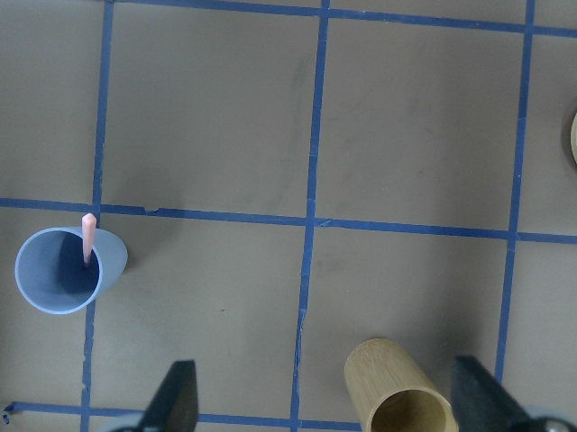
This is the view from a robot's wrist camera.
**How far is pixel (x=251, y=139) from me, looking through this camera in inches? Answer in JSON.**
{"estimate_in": 18.7}

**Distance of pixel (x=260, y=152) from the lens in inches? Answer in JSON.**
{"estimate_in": 18.7}

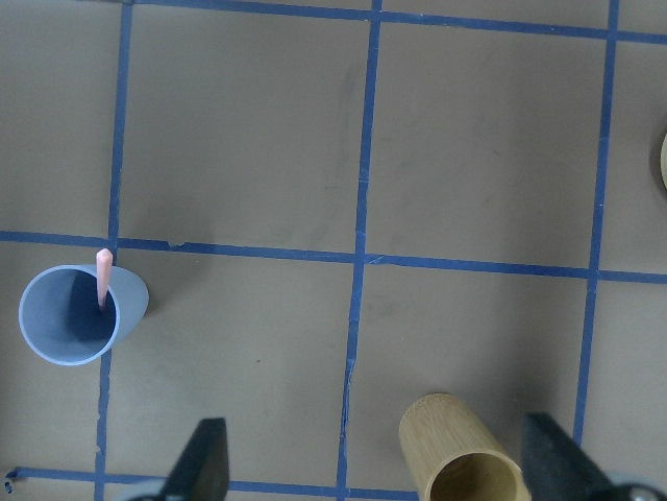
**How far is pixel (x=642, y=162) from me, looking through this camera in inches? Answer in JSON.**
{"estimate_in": 18.9}

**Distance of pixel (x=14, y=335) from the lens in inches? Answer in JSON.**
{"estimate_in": 18.9}

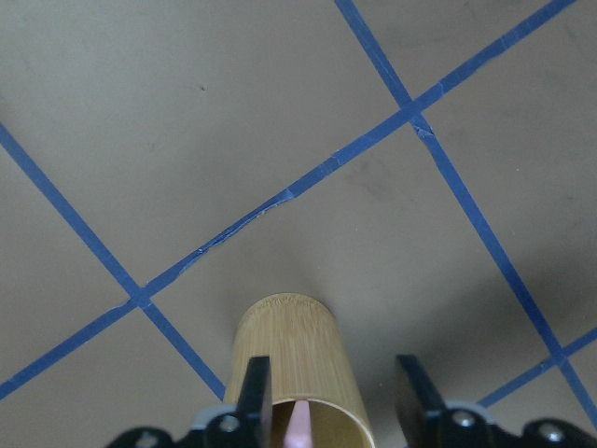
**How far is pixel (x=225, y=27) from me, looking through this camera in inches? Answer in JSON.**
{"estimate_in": 11.1}

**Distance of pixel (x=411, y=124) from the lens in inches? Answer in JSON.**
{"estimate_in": 11.9}

